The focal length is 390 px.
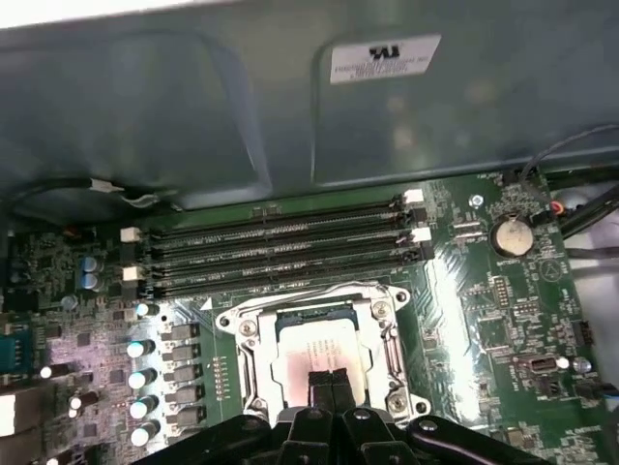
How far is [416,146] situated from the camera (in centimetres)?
17.7

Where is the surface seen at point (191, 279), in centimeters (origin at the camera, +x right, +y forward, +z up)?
(-6.2, 20.6, -2.3)

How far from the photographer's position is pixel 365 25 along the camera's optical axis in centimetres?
9.6

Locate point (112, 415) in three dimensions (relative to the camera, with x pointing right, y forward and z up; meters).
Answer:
(-0.099, 0.192, -0.090)

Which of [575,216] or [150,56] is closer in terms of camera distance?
[150,56]

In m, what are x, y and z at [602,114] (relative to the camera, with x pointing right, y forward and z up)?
(0.131, 0.169, 0.054)

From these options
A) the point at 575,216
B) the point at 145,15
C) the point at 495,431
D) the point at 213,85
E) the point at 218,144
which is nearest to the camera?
the point at 145,15

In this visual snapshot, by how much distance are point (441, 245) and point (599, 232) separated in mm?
105

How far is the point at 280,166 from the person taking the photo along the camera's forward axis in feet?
0.583

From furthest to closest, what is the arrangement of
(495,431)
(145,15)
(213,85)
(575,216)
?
(575,216) > (495,431) > (213,85) > (145,15)

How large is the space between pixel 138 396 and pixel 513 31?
21.8 cm

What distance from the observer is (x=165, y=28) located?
89 mm

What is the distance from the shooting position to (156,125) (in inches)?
5.14

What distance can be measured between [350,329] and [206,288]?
0.079 metres

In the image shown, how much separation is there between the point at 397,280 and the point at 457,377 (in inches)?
2.29

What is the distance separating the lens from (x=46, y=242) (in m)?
0.210

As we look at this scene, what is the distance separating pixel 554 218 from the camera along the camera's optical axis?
199 mm

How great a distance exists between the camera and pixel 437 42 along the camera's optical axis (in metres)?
0.105

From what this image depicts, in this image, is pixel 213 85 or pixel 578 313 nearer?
pixel 213 85

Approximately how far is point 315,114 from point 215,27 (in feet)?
0.171

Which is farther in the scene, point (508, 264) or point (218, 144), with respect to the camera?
point (508, 264)

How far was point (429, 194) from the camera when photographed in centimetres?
21.7

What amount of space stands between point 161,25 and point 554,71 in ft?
0.408
